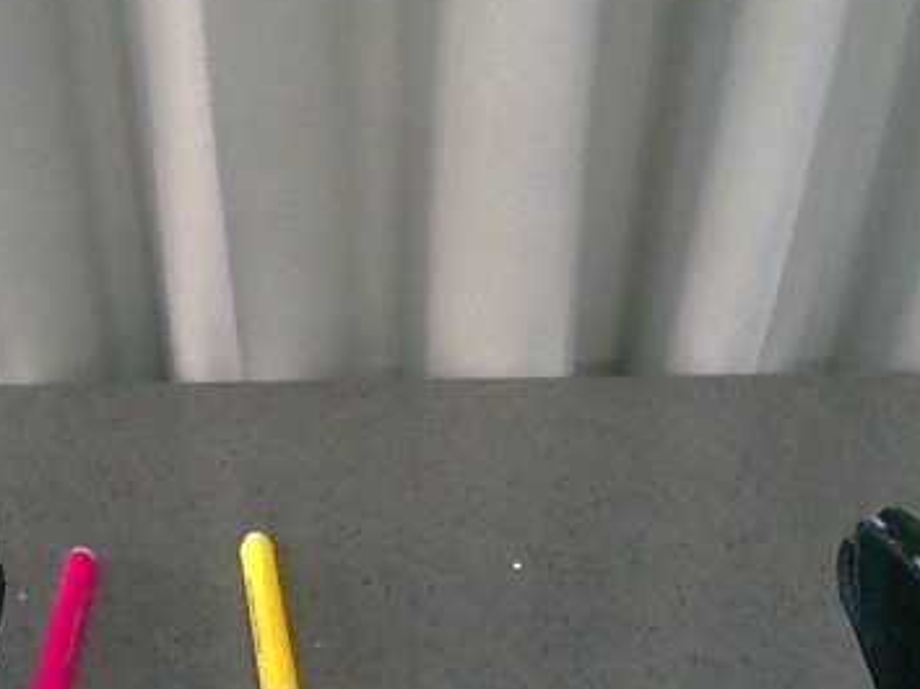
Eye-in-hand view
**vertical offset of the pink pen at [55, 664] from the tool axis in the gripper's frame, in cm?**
Down: 28.9 cm.

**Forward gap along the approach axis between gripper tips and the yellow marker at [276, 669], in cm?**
22.9 cm.

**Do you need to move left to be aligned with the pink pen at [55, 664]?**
Yes.

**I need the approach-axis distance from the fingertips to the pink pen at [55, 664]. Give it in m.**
0.233 m.

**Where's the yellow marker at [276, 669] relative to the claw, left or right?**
Left.

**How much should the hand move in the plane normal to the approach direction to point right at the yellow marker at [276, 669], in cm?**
Left: 2.8 cm and down: 28.6 cm.

